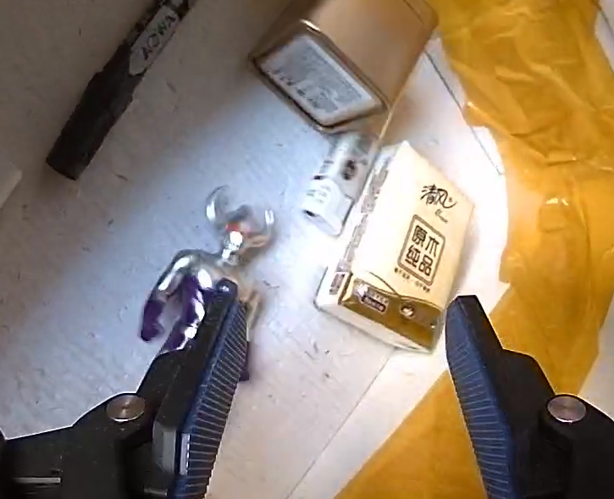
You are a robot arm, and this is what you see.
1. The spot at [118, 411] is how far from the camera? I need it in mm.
82 mm
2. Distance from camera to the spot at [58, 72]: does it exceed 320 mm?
nope
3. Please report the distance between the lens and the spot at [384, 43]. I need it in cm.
17.4 cm
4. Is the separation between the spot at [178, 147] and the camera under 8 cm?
nope
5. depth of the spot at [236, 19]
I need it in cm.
18.9 cm
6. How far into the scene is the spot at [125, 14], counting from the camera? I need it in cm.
16.5 cm
